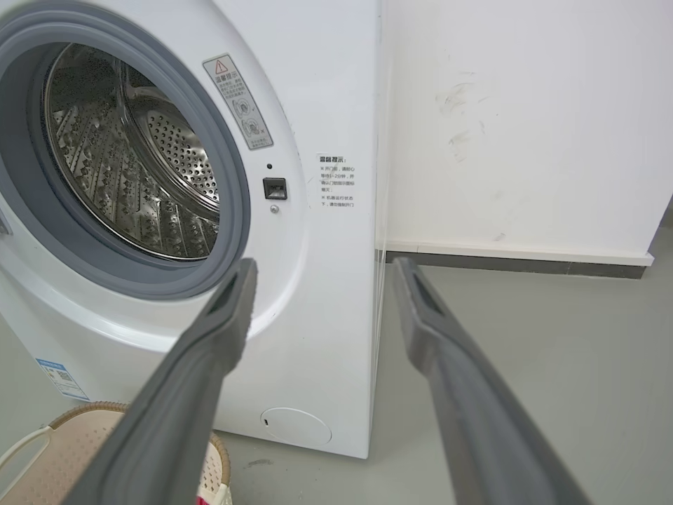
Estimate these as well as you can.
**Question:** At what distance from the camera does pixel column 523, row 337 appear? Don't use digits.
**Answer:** eighty centimetres

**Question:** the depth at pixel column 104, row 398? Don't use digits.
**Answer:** sixty-two centimetres

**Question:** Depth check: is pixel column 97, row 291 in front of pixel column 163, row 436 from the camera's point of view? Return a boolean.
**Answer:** false

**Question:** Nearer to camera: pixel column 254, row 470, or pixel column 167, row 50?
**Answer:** pixel column 167, row 50

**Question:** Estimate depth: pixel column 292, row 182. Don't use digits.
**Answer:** thirty-three centimetres

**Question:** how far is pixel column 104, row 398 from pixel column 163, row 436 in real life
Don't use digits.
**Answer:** seventy-three centimetres

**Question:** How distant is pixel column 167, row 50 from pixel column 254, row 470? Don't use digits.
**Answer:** sixty-one centimetres

